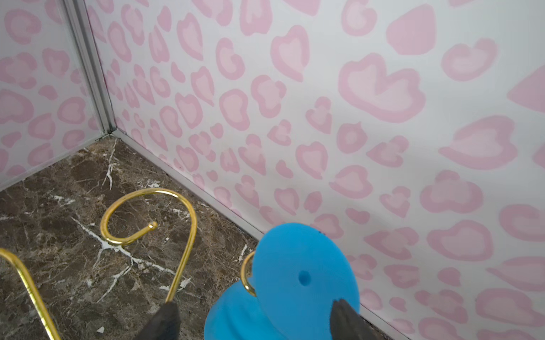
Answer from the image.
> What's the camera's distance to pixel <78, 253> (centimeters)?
42
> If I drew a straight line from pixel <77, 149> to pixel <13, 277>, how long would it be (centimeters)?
30
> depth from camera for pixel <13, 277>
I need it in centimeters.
37
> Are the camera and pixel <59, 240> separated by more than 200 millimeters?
yes
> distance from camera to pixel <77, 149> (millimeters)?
565
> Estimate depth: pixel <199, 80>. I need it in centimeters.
43
